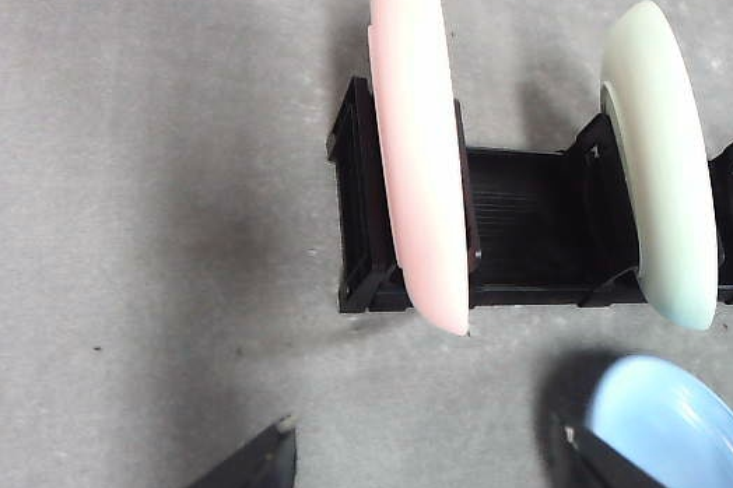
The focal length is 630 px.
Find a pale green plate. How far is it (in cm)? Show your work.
Pixel: (658, 155)
Edge pixels: (629, 10), (696, 329)
Size in the image = sqrt((696 - 629)**2 + (329 - 10)**2) = 326 px
True size ~ 17.5 cm
Distance from the camera = focal length * true size / size in the image = 630 * 17.5 / 326 = 33.8 cm
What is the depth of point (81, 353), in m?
0.341
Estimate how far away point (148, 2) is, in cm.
42.2
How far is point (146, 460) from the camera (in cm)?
33.4
